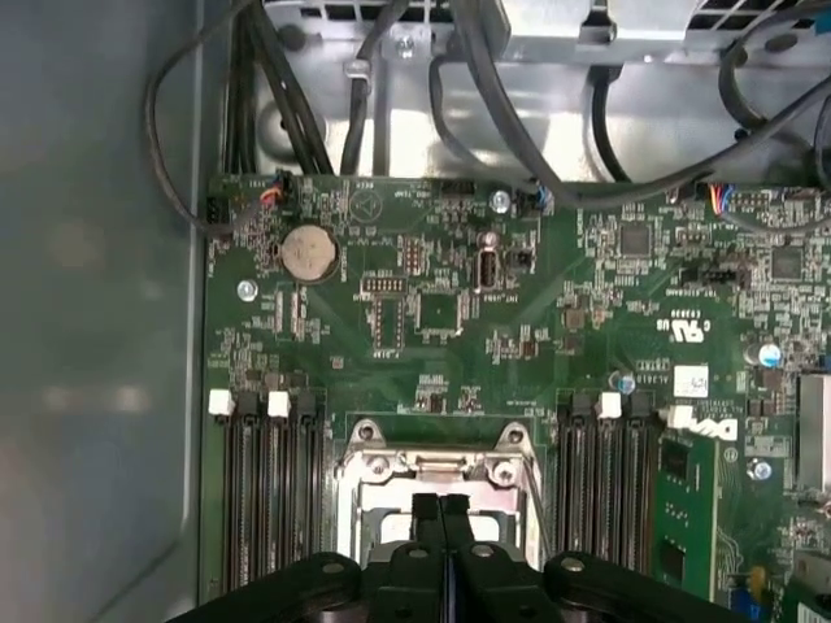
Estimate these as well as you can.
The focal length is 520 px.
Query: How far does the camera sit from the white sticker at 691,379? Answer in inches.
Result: roughly 7.6 inches
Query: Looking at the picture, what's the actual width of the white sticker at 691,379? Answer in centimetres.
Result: roughly 1.3 centimetres
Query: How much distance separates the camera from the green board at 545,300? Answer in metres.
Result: roughly 0.194 metres
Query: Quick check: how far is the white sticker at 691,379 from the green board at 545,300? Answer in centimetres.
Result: roughly 6.3 centimetres
